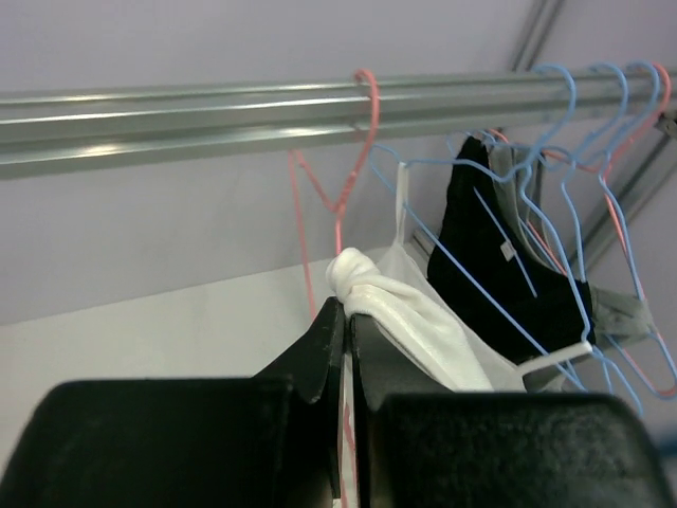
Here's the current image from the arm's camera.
shallower of the spot at (544, 394) and the spot at (654, 305): the spot at (544, 394)
shallower of the spot at (196, 195) and the spot at (89, 131): the spot at (89, 131)
shallower of the spot at (401, 167) and the spot at (218, 95): the spot at (218, 95)
camera depth of the spot at (52, 368): 60.7 centimetres
estimated 3D distance, the spot at (654, 305) to the spot at (401, 167): 39.7 centimetres
